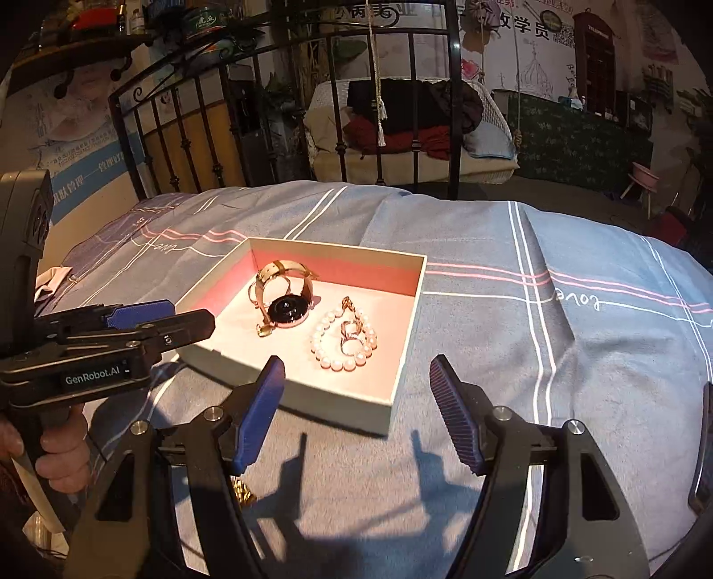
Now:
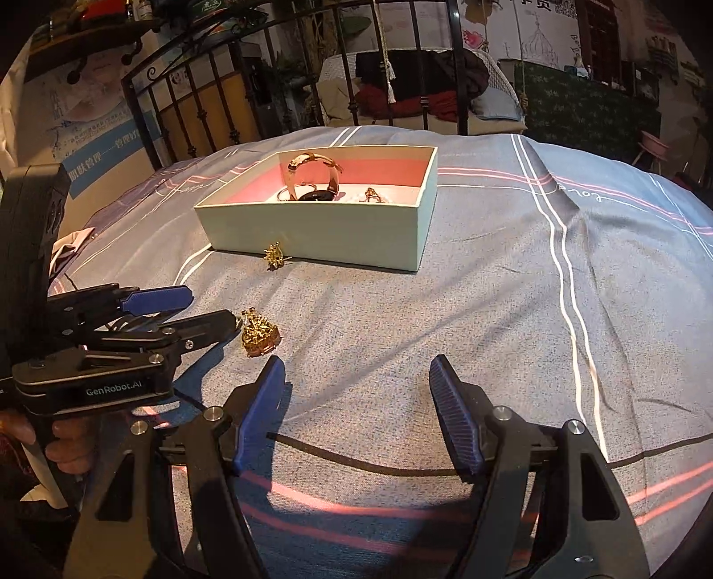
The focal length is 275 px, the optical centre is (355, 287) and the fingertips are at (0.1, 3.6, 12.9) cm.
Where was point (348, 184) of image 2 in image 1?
[324, 283]
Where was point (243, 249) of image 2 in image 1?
[213, 375]
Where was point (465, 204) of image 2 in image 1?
[451, 324]
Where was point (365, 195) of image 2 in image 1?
[341, 308]
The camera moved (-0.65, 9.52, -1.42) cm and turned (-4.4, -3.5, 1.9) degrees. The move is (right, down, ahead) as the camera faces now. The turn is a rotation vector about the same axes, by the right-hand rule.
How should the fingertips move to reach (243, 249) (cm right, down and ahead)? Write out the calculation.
Same point in image 1: (213, 375)
Lens distortion: too large to triangulate
Depth by eye ≈ 22.8 cm
Right of the camera ≈ -9.9 cm
Down from the camera ≈ -3.4 cm
Offset = (right, down, depth) - fingertips = (-9.9, -3.4, 22.8) - (0.1, 3.6, 12.9) = (-10.0, -7.0, 9.9) cm
Between the fingers? no
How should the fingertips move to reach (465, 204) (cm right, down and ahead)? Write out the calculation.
Same point in image 1: (451, 324)
Lens distortion: too large to triangulate
Depth by eye ≈ 24.0 cm
Right of the camera ≈ 10.5 cm
Down from the camera ≈ -8.0 cm
Offset = (right, down, depth) - fingertips = (10.5, -8.0, 24.0) - (0.1, 3.6, 12.9) = (10.4, -11.6, 11.1) cm
Between the fingers? no
